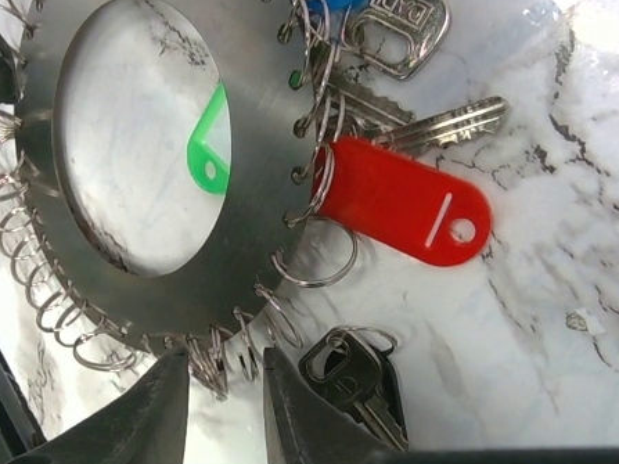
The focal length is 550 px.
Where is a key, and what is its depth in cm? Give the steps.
Pixel: (453, 126)
Edges: (385, 147), (507, 110)
Span in pixels = sqrt((507 - 385)**2 + (147 - 110)**2) = 127 px
Actual span ~ 2.8 cm
Distance from the camera = focal length * actual span / span in pixels = 550 * 2.8 / 127 = 12.1 cm
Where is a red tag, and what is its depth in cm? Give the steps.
Pixel: (418, 209)
Edges: (334, 176), (487, 239)
Span in pixels = sqrt((487 - 334)**2 + (239 - 176)**2) = 165 px
Actual span ~ 4.1 cm
Distance from the camera = focal length * actual span / span in pixels = 550 * 4.1 / 165 = 13.7 cm
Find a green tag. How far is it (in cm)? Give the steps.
Pixel: (209, 146)
Edges: (208, 104), (208, 191)
Span in pixels = 191 - 104 = 87 px
Actual span ~ 2.6 cm
Distance from the camera = focal length * actual span / span in pixels = 550 * 2.6 / 87 = 16.4 cm
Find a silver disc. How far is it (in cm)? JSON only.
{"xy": [179, 305], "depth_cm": 17.8}
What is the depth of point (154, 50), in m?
0.174
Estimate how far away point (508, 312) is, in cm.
12.9
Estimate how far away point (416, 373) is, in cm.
14.5
